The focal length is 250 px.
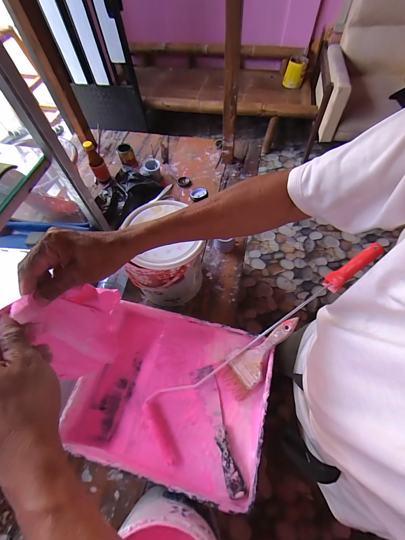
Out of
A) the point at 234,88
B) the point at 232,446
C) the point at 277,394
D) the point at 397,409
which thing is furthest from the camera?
the point at 277,394

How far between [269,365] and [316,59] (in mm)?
2570

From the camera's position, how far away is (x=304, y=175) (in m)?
0.292

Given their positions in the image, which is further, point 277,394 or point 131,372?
point 277,394

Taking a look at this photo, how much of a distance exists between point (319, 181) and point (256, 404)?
1.299 feet

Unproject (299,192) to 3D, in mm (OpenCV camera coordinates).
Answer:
(117, -93, 296)

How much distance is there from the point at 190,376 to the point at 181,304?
20.2cm

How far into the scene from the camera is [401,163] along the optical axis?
0.710 feet

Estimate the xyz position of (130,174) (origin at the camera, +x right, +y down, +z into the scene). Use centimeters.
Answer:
(-24.0, -31.9, 81.8)

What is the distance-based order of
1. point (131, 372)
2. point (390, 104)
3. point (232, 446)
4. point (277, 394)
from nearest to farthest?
point (232, 446), point (131, 372), point (277, 394), point (390, 104)

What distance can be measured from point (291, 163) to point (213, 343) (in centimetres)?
195.5

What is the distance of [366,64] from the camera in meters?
1.789

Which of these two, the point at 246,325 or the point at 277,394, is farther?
the point at 246,325

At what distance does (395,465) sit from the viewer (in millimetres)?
194

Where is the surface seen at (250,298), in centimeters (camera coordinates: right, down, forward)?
(28.0, 16.7, 144.3)

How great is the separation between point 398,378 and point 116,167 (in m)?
0.992

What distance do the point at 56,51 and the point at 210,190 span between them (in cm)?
189.3

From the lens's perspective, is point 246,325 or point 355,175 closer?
point 355,175

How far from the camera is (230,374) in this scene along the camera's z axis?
0.482m

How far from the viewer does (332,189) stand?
268 mm

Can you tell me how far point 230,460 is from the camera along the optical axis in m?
0.412

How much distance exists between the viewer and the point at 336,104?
1.521 meters

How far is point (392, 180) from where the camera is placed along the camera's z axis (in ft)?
0.749
